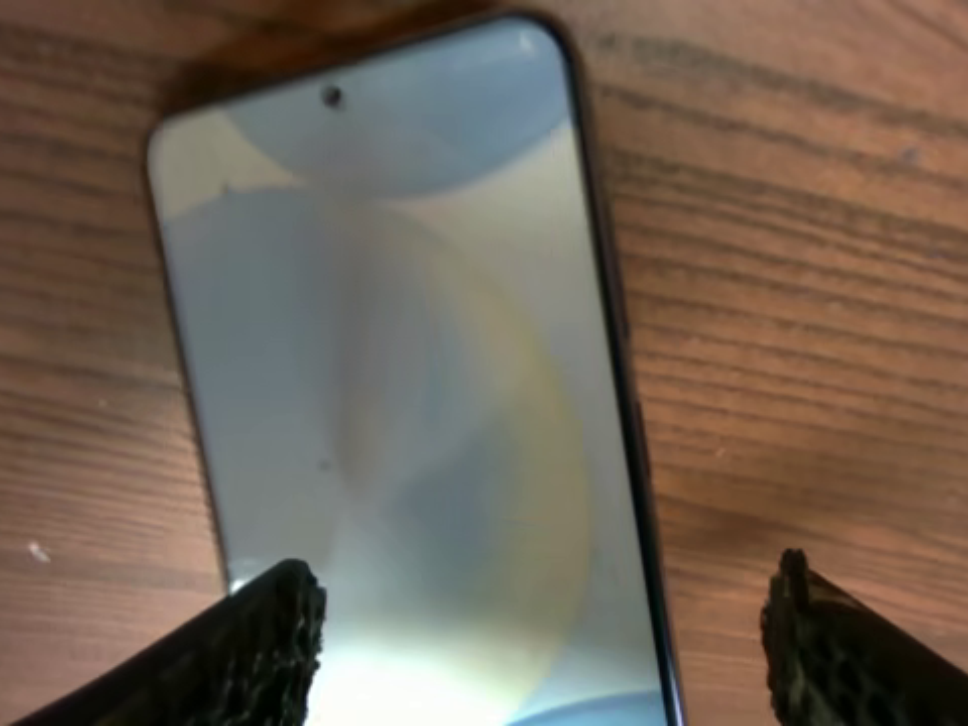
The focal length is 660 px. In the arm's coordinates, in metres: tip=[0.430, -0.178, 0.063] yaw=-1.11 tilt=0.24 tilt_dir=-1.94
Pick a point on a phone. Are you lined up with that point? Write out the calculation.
Phone: at (396, 293)
Going straight down, the gripper lands at: (499, 334)
Error right in the image ~ -0.017 m
Error up in the image ~ 0.043 m
Image right, in the arm's axes = (cos(yaw), sin(yaw)) = (cos(-1.11), sin(-1.11)) = (0.445, -0.896)
Image up, in the arm's axes = (-sin(yaw), cos(yaw)) = (0.896, 0.445)
Move = error right * image right + error up * image up = -0.017 * (0.445, -0.896) + 0.043 * (0.896, 0.445) = (0.031, 0.034) m
Goal = tip + move = (0.430, -0.178) + (0.031, 0.034) = (0.461, -0.144) m
Distance to move = sqrt(0.031**2 + 0.034**2) = 0.046 m
Lined up (within 0.02 m)? 0.046 >= 0.02, so no
